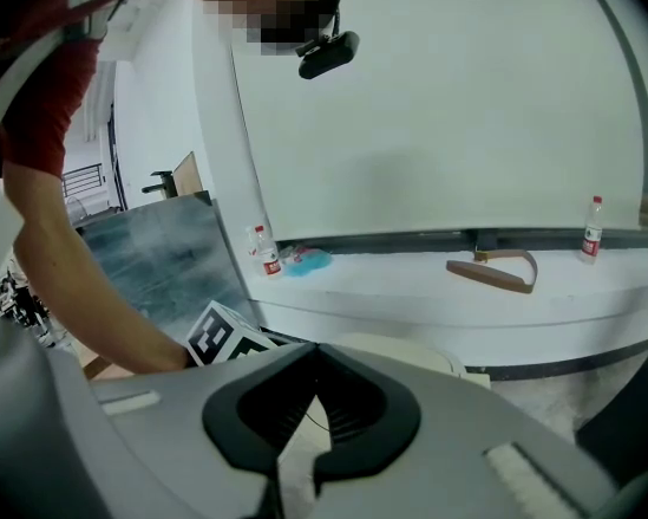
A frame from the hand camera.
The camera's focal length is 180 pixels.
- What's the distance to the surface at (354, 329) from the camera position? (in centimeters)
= 57.8
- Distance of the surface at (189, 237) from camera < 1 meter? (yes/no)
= yes
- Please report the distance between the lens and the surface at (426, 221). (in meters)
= 0.531
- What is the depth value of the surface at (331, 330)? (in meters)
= 0.632
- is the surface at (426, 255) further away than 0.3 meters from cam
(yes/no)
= yes
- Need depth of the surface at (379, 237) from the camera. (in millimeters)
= 721
